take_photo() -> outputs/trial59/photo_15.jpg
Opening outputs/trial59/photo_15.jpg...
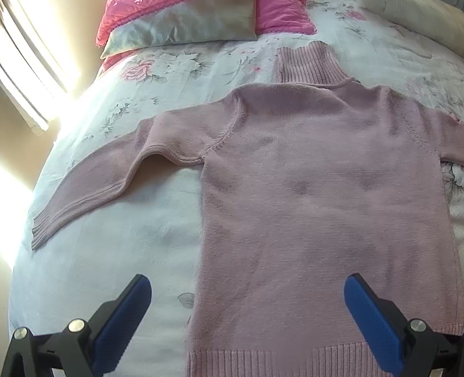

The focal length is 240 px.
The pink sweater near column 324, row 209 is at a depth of 32.7 cm.
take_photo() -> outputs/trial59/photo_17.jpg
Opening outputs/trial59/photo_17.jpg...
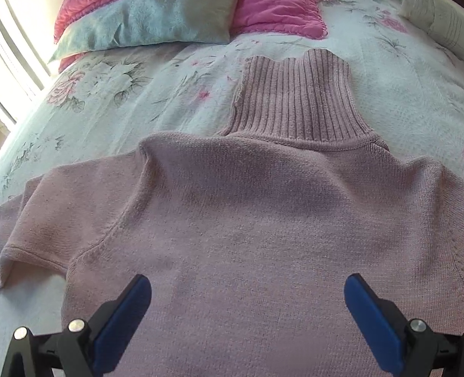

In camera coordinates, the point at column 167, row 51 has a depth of 38.1 cm.
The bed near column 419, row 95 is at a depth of 25.1 cm.
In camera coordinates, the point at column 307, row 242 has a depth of 19.5 cm.
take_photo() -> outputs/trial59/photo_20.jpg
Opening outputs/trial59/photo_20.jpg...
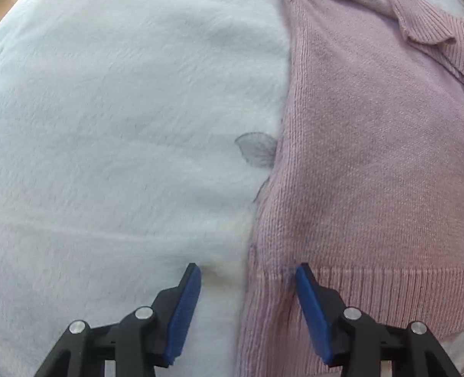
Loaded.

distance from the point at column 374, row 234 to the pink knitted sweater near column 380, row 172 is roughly 4.4 cm
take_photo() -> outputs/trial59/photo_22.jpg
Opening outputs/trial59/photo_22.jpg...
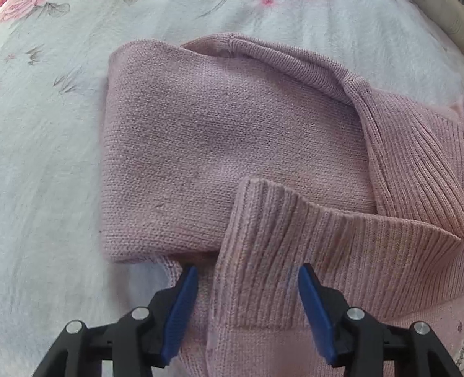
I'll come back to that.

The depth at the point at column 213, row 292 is 11.0 cm.
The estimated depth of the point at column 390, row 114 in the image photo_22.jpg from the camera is 14.9 cm.
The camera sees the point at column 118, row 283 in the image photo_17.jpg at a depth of 20.1 cm.
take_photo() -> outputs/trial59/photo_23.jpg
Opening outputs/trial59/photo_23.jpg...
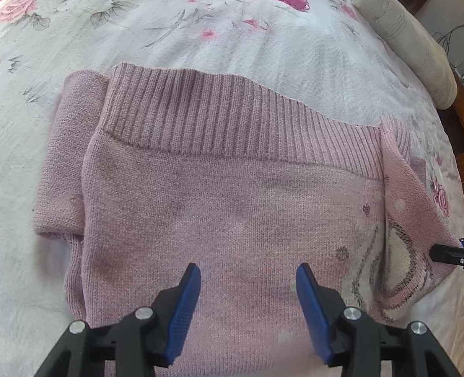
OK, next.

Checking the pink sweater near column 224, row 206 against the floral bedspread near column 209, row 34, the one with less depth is the pink sweater.
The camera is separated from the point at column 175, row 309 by 7.9 cm.
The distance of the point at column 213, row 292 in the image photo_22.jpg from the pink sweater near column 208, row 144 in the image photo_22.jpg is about 8.3 cm.
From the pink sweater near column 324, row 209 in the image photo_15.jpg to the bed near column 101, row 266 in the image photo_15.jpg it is 35.8 cm.
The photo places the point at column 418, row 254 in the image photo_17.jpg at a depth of 16.4 cm.
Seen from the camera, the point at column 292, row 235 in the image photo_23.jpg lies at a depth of 18.2 cm.
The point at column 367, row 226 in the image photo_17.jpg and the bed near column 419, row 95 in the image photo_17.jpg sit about 24.7 cm from each other.
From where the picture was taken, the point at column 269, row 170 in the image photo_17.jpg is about 21.8 cm away.
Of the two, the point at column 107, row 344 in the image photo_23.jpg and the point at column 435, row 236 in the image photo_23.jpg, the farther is the point at column 435, row 236 in the image photo_23.jpg.
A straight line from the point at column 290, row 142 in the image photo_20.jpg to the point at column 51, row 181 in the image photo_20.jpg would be 14.4 cm long.
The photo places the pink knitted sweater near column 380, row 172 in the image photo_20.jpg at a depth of 13.9 cm.
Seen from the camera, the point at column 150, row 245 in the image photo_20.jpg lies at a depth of 11.5 cm.
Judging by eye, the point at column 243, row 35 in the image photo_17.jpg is 35.4 cm from the camera.
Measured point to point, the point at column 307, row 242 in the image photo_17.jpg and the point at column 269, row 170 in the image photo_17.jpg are 7.5 cm apart.
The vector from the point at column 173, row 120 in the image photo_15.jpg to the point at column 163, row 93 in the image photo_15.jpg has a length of 10.7 cm.
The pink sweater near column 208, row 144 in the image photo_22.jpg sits 13.8 cm from the camera.
